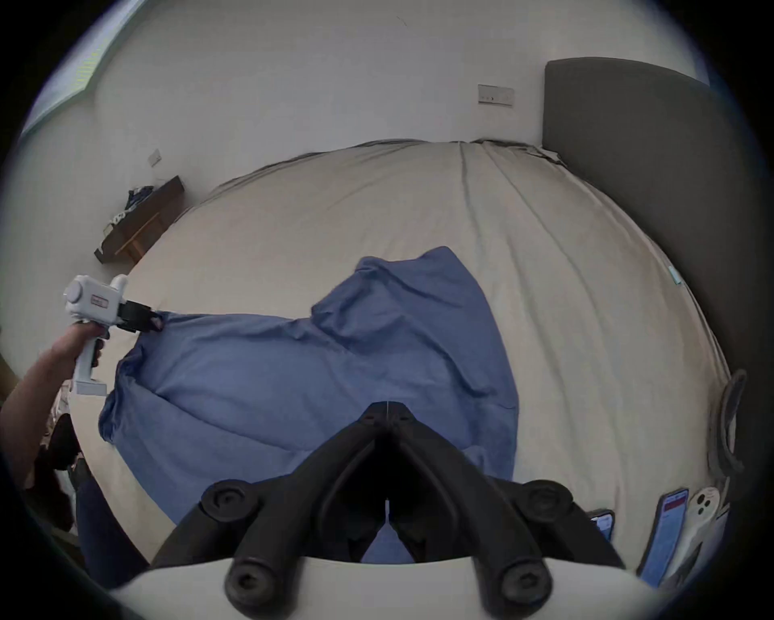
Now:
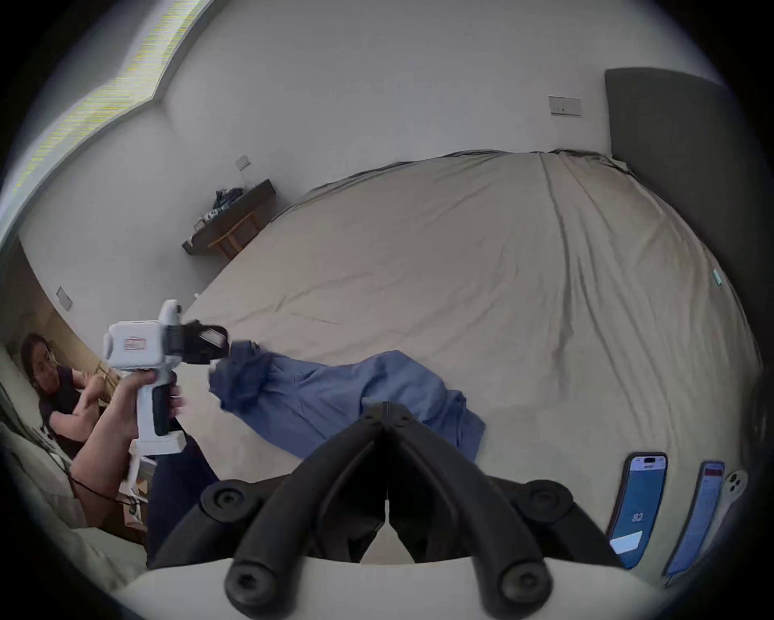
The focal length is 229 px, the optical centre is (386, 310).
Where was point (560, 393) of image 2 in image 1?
hidden
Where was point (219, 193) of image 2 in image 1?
[131, 192]
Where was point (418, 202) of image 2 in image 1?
[310, 195]
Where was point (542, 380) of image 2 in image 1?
hidden
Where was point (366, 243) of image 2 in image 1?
[242, 246]
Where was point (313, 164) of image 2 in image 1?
[222, 157]
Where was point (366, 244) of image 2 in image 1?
[241, 248]
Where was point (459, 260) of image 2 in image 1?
[332, 264]
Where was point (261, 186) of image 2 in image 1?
[171, 183]
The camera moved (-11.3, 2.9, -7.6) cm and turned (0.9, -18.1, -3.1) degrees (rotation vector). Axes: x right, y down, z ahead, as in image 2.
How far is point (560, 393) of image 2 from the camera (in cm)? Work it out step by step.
Same point in image 1: hidden, so can't triangulate
Depth by eye: about 21.4 cm
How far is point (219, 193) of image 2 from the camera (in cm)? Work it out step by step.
Same point in image 1: (131, 192)
Lens distortion: too large to triangulate
Depth by eye: about 162.9 cm
